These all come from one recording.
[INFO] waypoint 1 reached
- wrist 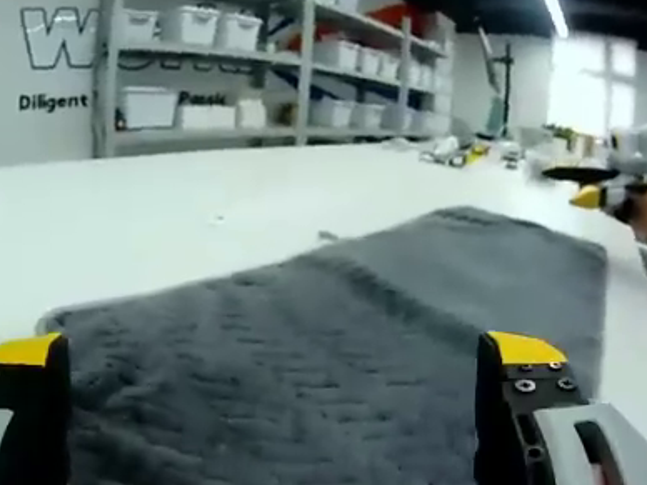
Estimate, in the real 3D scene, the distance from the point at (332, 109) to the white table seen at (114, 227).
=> 9.9 feet
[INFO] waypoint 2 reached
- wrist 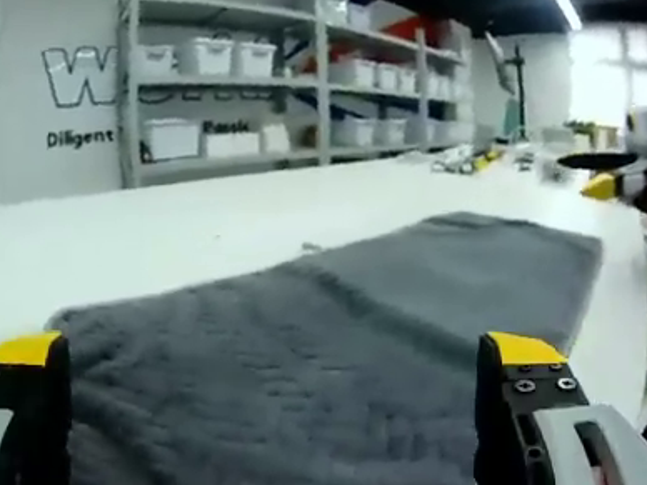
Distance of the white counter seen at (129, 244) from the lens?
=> 1.7 feet
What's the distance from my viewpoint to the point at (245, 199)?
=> 2.8 feet
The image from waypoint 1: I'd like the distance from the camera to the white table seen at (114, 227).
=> 1.4 feet
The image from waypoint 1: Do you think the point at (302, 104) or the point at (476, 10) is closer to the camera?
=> the point at (302, 104)
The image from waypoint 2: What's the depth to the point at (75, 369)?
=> 0.7 feet
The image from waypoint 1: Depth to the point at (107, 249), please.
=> 1.2 feet
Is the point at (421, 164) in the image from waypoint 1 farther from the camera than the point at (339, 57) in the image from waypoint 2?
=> no
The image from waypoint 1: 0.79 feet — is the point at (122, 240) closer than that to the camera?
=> no
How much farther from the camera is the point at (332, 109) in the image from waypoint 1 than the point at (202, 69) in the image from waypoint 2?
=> 3.9 feet
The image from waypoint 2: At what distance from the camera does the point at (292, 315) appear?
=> 1.1 feet
